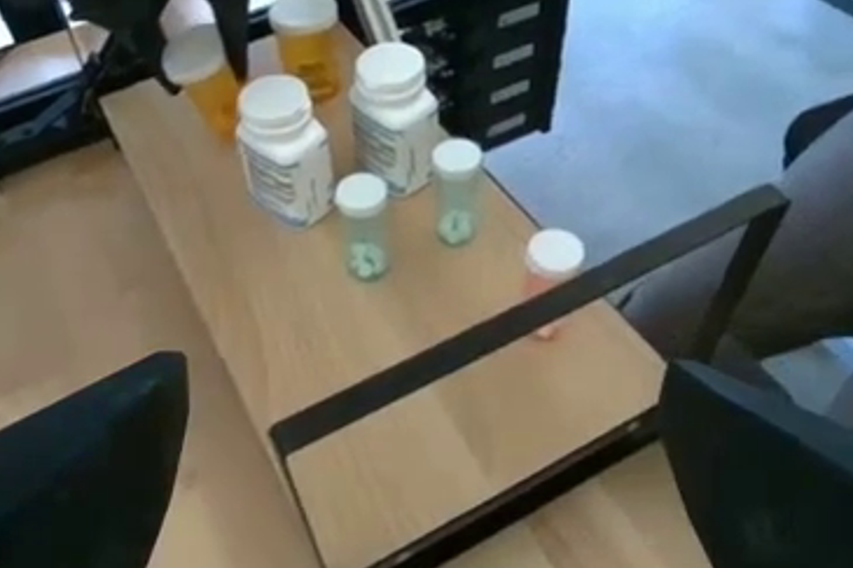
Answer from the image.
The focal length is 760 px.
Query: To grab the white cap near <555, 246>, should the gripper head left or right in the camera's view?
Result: right
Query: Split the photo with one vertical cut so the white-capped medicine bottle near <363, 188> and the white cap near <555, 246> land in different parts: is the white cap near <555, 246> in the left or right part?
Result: right
